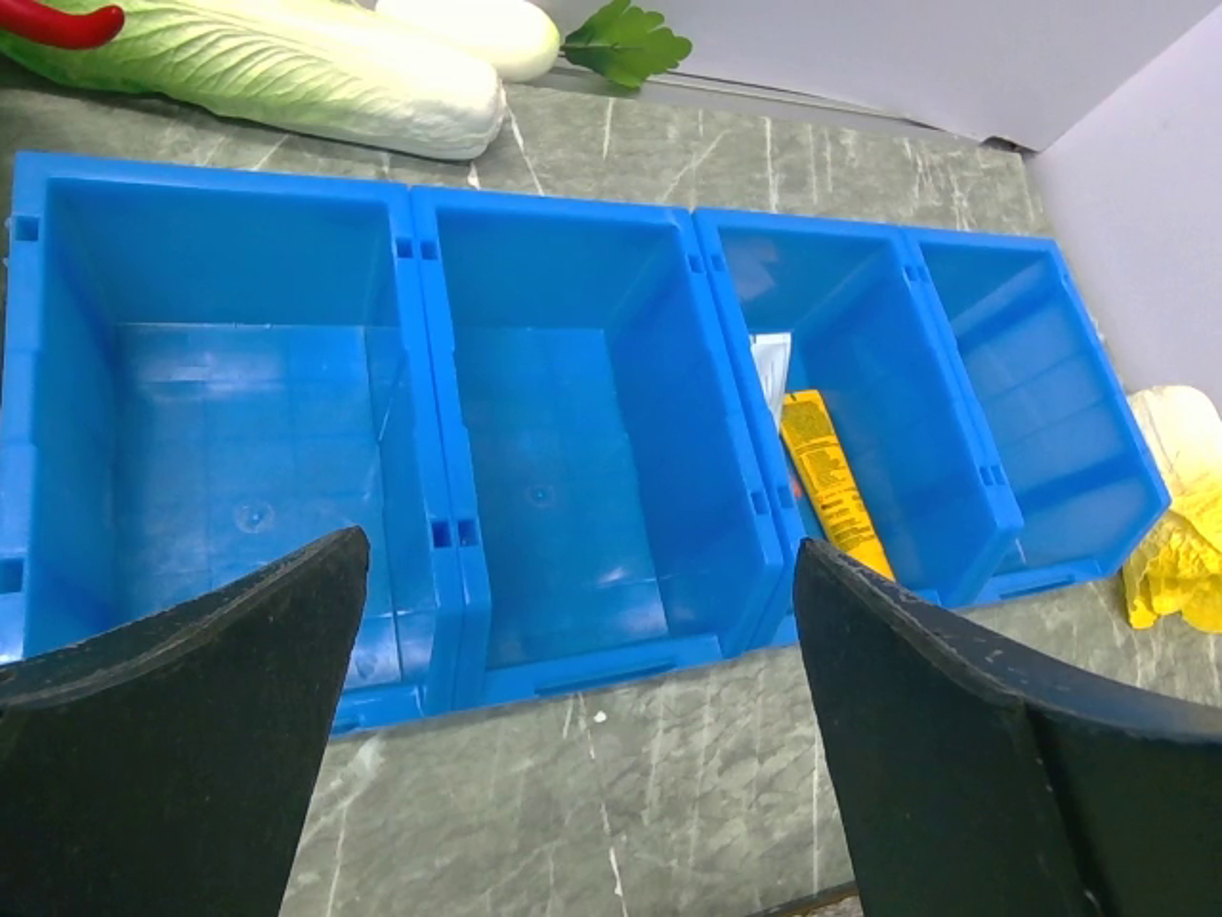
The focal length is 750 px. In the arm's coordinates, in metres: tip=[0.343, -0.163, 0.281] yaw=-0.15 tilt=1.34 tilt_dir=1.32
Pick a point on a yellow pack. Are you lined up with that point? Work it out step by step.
Yellow pack: at (808, 430)
Spot straight below the gripper: (420, 689)
Error right in the image ≈ 0.247 m
Error up in the image ≈ 0.194 m
Image right, in the arm's axes = (cos(yaw), sin(yaw)) = (cos(-0.15), sin(-0.15)) = (0.989, -0.149)
Image up, in the arm's axes = (-sin(yaw), cos(yaw)) = (0.149, 0.989)
Move = error right × image right + error up × image up = 0.247 × (0.989, -0.149) + 0.194 × (0.149, 0.989) = (0.273, 0.155) m
Goal = tip + move = (0.343, -0.163) + (0.273, 0.155) = (0.616, -0.008) m
Length of the move = √(0.273² + 0.155²) = 0.314 m
Lined up (within 0.02 m)? 0.314 ≥ 0.02, so no
